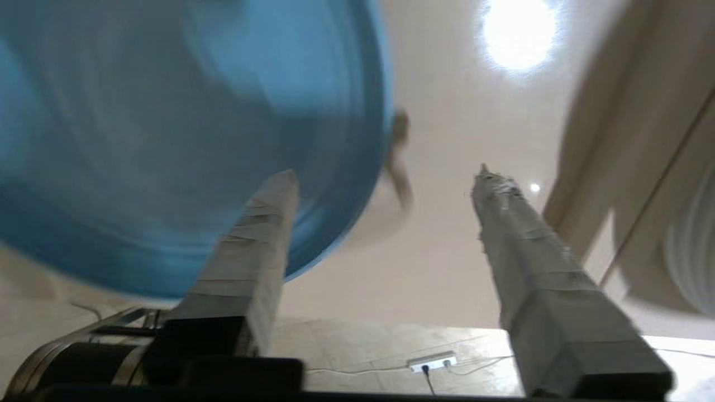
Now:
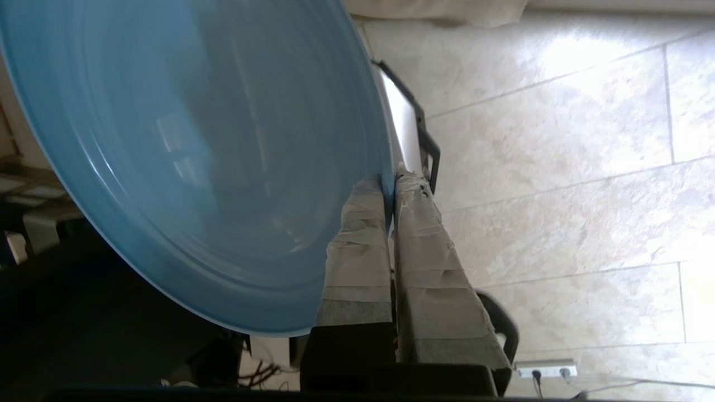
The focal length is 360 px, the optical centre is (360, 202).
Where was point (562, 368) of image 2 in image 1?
[444, 360]
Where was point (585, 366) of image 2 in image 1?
[462, 354]
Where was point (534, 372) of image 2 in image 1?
[423, 366]
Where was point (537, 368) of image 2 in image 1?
[425, 363]
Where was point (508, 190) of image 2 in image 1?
hidden
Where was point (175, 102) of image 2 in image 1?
out of view
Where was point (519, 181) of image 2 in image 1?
hidden
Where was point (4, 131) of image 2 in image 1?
out of view
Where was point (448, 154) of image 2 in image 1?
hidden
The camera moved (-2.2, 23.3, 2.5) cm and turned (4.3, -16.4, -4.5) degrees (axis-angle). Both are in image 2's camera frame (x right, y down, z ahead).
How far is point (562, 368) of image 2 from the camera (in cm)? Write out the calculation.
Same point in image 1: (444, 360)
Lens distortion: small
With the camera's turn undone = (444, 360) rotated by (-4.3, 16.4, 4.5) degrees = (553, 426)
Shift in y = 426 − 368 = 58 px
Pixels from centre = 426 − 202 = 224 px
Depth = (focal length × move down − pixels from centre × move ahead) / shift = (360 × 23.3 − 224 × 2.5) / 58 = (8388 − 560) / 58 = 7828 / 58 = 135.0 cm
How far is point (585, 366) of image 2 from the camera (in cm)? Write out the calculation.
Same point in image 1: (462, 354)
Lens distortion: small
With the camera's turn undone = (462, 354) rotated by (-4.3, 16.4, 4.5) degrees = (577, 424)
Shift in y = 424 − 366 = 58 px
Pixels from centre = 424 − 202 = 222 px
Depth = (focal length × move down − pixels from centre × move ahead) / shift = (360 × 23.3 − 222 × 2.5) / 58 = (8388 − 555) / 58 = 7833 / 58 = 135.1 cm
